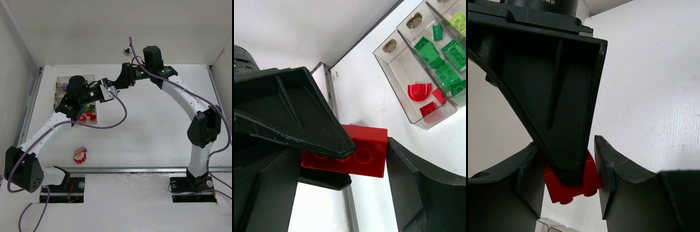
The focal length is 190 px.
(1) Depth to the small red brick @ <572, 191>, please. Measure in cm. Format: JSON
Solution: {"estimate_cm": 10.9}
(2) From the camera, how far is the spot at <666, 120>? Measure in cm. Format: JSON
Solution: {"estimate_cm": 41.1}
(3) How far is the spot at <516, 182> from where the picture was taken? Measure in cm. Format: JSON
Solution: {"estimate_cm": 8.0}
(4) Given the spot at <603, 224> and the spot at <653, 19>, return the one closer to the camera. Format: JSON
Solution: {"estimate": "spot at <603, 224>"}
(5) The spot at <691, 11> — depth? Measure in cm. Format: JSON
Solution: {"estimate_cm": 50.1}
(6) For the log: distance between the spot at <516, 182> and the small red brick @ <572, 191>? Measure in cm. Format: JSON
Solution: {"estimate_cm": 4.0}
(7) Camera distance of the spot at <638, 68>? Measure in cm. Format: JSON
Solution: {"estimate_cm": 52.0}
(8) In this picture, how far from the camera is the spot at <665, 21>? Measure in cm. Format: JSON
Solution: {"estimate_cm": 53.9}
